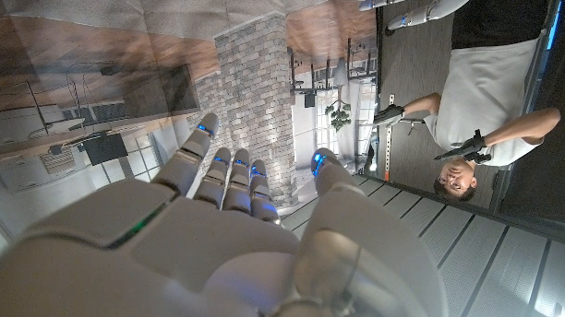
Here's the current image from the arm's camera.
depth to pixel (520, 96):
39.7 inches
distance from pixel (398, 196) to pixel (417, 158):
15.4 inches
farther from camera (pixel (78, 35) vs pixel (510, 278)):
Pixel (510, 278)
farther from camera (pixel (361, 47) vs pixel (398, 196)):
Pixel (398, 196)
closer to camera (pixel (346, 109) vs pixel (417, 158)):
Pixel (346, 109)
